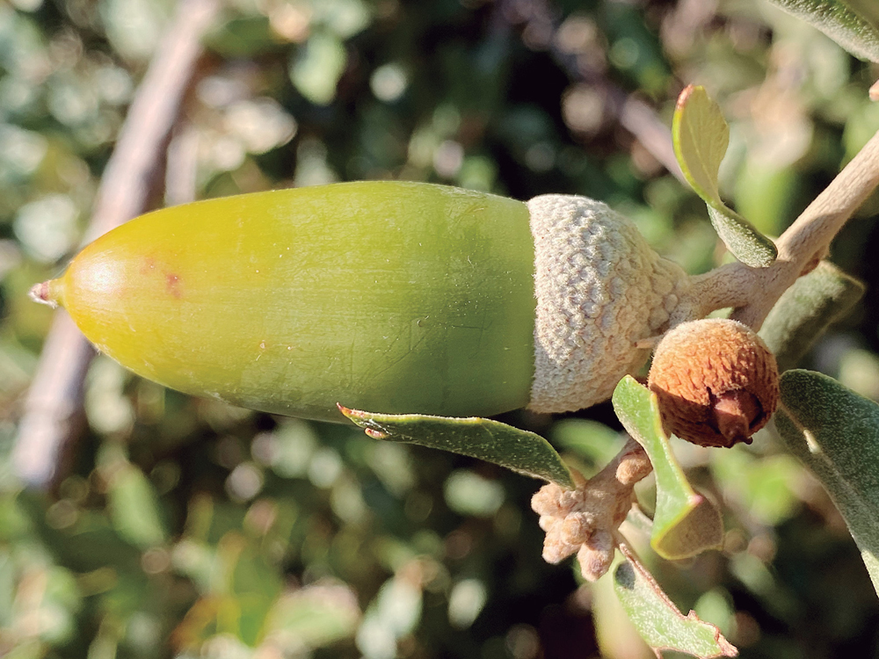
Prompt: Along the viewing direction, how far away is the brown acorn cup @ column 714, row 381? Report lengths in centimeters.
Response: Approx. 5.2 centimeters.

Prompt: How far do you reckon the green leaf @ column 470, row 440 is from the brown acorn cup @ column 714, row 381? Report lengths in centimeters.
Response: Approx. 1.3 centimeters.

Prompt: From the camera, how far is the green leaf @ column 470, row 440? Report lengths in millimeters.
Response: Approx. 52 millimeters.

